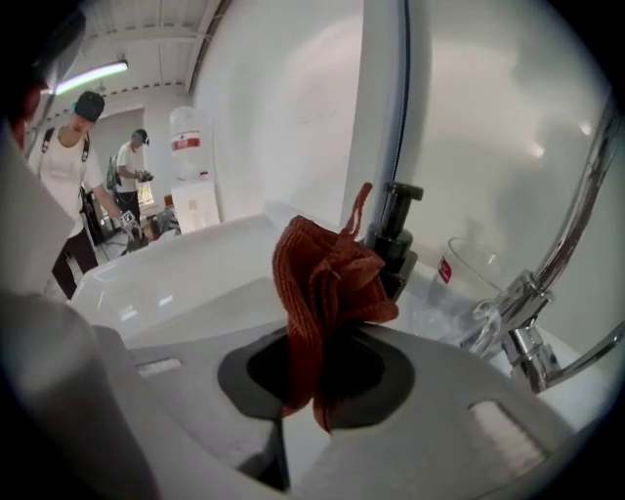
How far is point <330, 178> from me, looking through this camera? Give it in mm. Its depth is about 250 millimeters.
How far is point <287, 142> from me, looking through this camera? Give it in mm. Its depth is about 294 millimeters.
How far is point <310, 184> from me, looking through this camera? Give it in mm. Its depth is about 289 millimeters.
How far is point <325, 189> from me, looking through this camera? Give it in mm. Its depth is about 267 millimeters.
